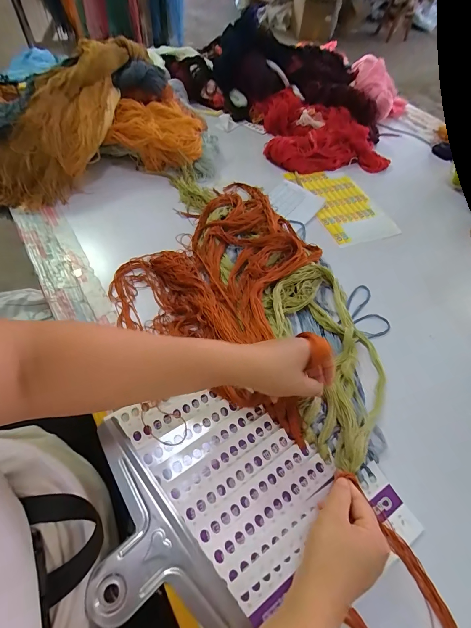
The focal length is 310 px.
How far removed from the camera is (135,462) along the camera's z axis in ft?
1.192

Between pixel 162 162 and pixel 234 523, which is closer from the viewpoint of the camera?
pixel 234 523

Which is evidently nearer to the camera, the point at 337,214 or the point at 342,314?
the point at 342,314

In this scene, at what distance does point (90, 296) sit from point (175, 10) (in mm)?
1585

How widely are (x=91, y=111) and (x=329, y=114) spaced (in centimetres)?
58.6

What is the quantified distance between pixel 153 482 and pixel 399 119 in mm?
1152

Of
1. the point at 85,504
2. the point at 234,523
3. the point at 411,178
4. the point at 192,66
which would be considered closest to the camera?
the point at 85,504

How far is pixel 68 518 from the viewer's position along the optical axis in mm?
300

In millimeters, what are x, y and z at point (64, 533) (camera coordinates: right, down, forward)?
(-167, 214, 298)

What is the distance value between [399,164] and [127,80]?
26.62 inches

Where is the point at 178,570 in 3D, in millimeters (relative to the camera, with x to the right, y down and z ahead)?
(-59, 262, 312)

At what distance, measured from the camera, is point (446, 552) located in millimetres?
360

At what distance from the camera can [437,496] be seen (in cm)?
39.1

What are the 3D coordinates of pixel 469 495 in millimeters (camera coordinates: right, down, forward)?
(296, 230, 386)

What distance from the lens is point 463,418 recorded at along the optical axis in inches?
17.09

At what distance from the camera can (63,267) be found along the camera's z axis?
20.44 inches

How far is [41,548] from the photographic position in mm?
278

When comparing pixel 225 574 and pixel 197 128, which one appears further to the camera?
pixel 197 128

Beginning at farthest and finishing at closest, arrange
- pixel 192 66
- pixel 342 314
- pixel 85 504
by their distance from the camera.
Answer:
1. pixel 192 66
2. pixel 342 314
3. pixel 85 504

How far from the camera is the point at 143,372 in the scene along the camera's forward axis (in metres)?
0.309

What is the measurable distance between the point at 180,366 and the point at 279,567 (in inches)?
9.29

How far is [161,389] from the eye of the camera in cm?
32.3

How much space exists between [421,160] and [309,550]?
920 millimetres
